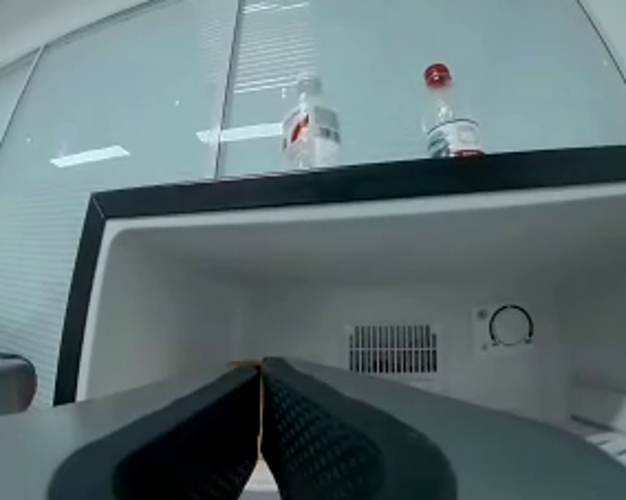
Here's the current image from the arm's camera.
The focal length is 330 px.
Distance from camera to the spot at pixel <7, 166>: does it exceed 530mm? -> Yes
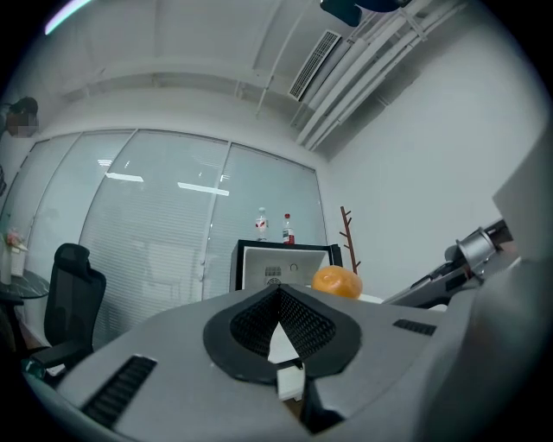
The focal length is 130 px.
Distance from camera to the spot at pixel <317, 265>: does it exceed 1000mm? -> No
